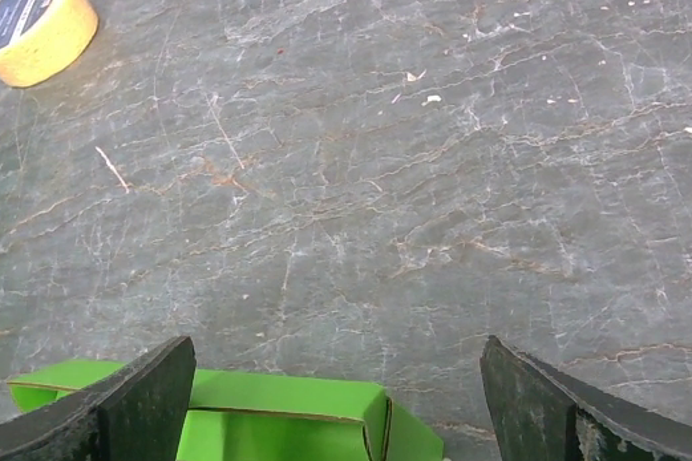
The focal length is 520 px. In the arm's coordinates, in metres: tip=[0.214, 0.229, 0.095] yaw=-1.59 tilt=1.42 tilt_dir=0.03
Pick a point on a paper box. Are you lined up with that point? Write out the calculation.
Paper box: pixel (310, 429)
Spot straight below the gripper: (406, 428)
Offset right in the picture ≈ -0.012 m
Offset up in the picture ≈ -0.018 m
Picture right, in the arm's axes = (cos(yaw), sin(yaw)) = (cos(-1.59), sin(-1.59)) = (-0.019, -1.000)
Picture up, in the arm's axes = (-sin(yaw), cos(yaw)) = (1.000, -0.019)
Move = offset right × picture right + offset up × picture up = -0.012 × (-0.019, -1.000) + (-0.018) × (1.000, -0.019) = (-0.018, 0.012) m
Goal = tip + move = (0.214, 0.229) + (-0.018, 0.012) = (0.196, 0.241) m
Distance to move = √((-0.018)² + 0.012²) = 0.022 m
Lined up (within 0.02 m)? 0.022 ≥ 0.02, so no
